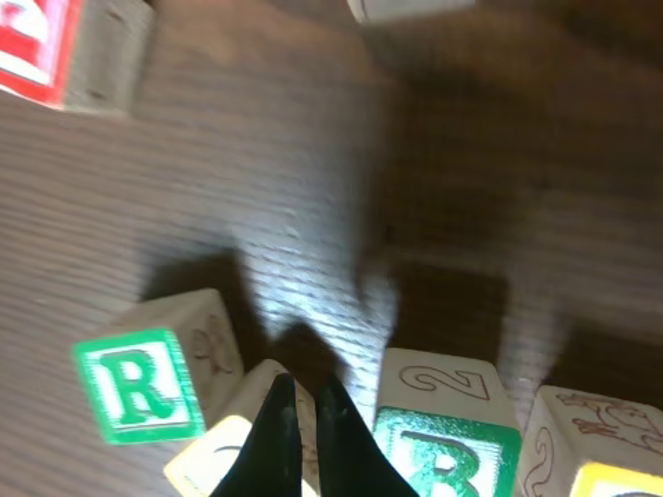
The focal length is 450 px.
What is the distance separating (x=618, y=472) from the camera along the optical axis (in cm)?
9.3

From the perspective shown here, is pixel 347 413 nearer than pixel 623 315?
Yes

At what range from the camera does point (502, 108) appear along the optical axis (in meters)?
0.110

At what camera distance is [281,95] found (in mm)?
117

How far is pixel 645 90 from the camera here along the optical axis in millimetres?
105

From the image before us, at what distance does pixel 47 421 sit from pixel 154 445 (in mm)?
43

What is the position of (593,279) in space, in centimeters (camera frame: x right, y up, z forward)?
(6.4, -0.8, 11.6)

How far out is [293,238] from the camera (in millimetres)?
125

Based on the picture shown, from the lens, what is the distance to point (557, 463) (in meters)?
0.105

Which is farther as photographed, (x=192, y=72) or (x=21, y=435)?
(x=21, y=435)

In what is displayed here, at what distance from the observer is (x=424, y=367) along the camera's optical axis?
0.118m

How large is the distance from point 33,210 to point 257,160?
7.7cm

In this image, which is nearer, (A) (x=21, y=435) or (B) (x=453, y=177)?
(B) (x=453, y=177)

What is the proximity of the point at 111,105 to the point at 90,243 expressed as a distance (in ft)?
0.149

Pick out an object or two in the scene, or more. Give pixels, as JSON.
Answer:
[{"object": "yellow block", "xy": [227, 463]}]

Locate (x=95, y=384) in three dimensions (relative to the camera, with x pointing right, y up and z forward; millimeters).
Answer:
(-60, -35, 109)

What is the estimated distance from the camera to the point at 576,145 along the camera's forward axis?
0.359 feet

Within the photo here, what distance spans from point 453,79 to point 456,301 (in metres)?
0.056
